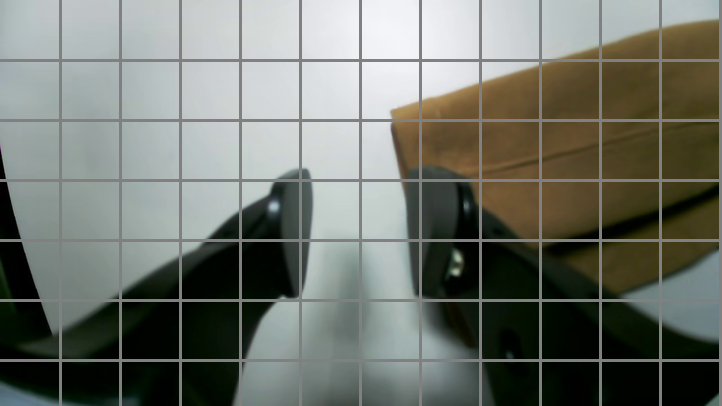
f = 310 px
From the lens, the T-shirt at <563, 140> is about 14 centimeters away.
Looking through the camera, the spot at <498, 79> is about 14 centimeters away.
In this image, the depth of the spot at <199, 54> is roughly 17 centimeters.
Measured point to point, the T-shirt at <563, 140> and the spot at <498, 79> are 4 centimeters apart.
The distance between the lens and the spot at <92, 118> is 20 centimeters.
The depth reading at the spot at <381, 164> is 16 centimeters.
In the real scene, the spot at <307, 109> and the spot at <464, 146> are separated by 8 centimeters, point to point.
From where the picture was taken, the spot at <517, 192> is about 14 centimeters away.
